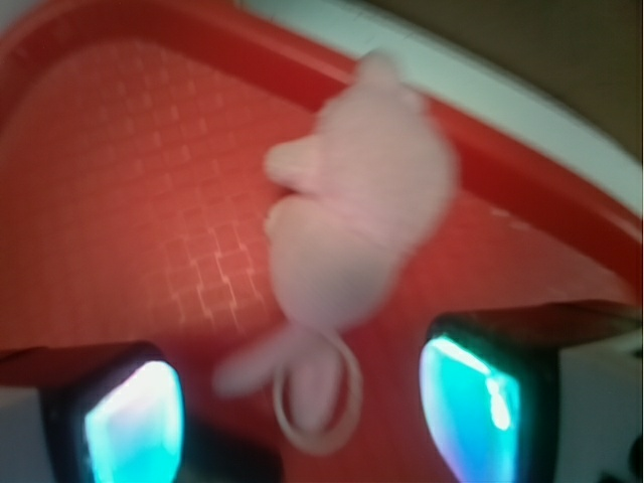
<question>How far away does point (278, 442) sit from the point where this was shot in centimetres? Number only.</question>
<answer>9.8</answer>
<question>How far away does point (549, 28) sit from the point where this was shot in centimetres? Number only.</question>
<answer>10.8</answer>
<question>Looking at this photo, what's the depth of point (232, 378) in centimetres? Number only.</question>
<answer>9.9</answer>
<question>What distance separates point (607, 103) from the camera in centimetres? Number only.</question>
<answer>12.0</answer>
